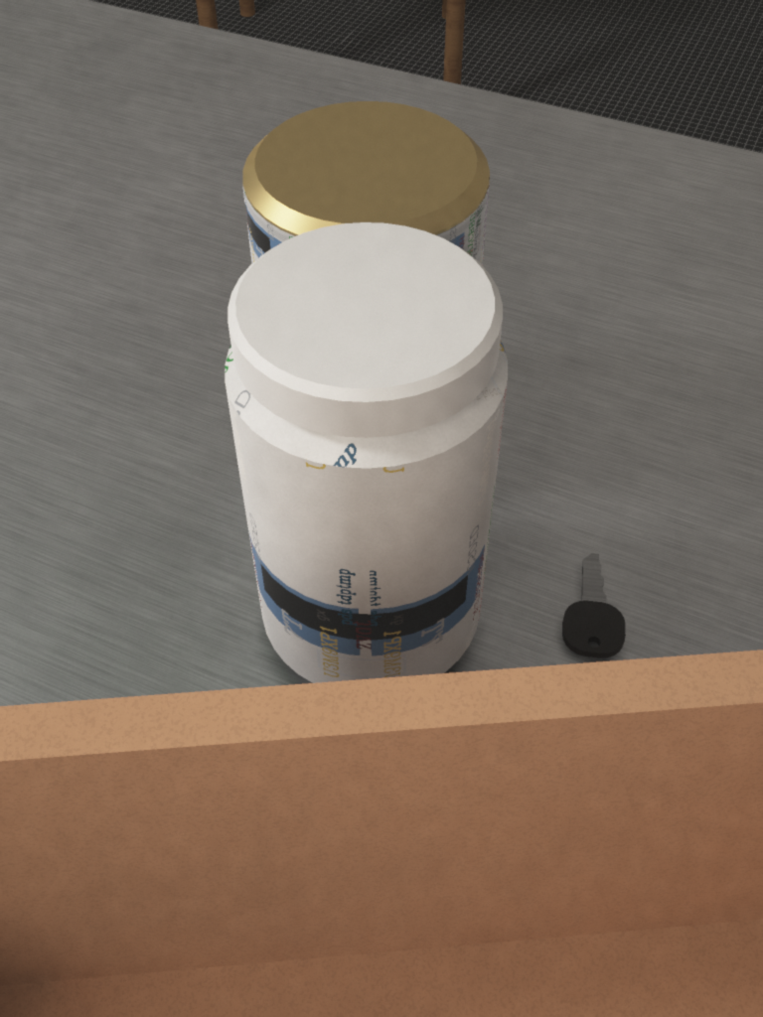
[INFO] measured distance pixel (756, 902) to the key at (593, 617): 10.0 centimeters
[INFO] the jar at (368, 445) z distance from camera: 23.9 centimeters
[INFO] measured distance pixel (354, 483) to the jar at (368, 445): 1.0 centimeters
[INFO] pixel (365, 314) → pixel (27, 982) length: 18.6 centimeters
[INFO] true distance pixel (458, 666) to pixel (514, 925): 8.6 centimeters
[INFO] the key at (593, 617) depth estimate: 33.9 centimeters
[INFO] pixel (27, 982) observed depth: 26.8 centimeters
